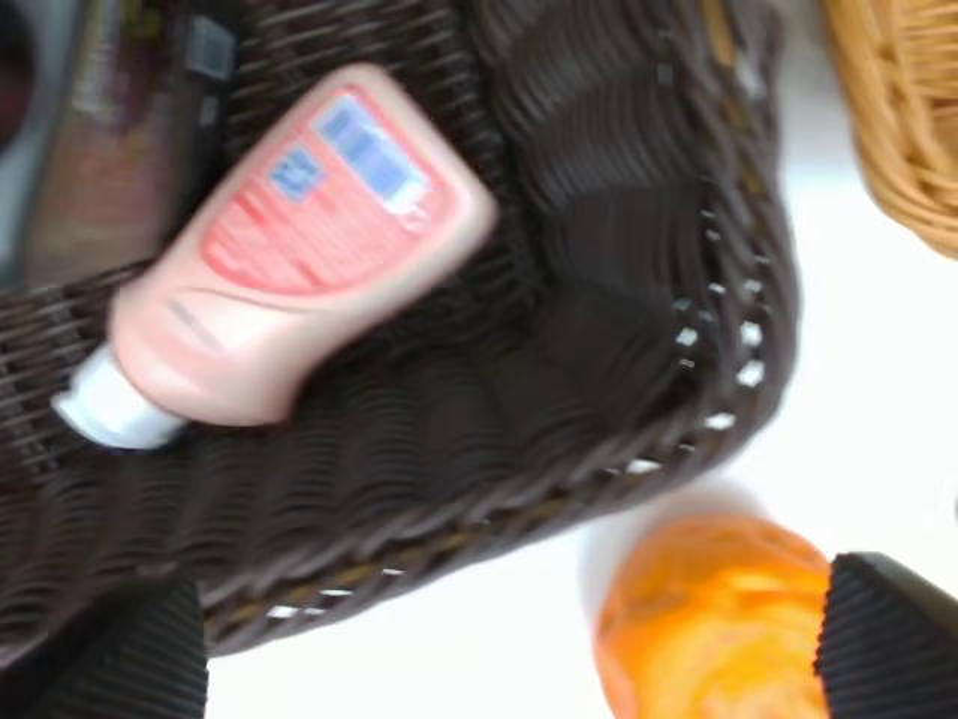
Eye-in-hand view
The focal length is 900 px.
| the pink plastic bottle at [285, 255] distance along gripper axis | 9.7 cm |
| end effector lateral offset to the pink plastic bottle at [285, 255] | Left: 4.9 cm |
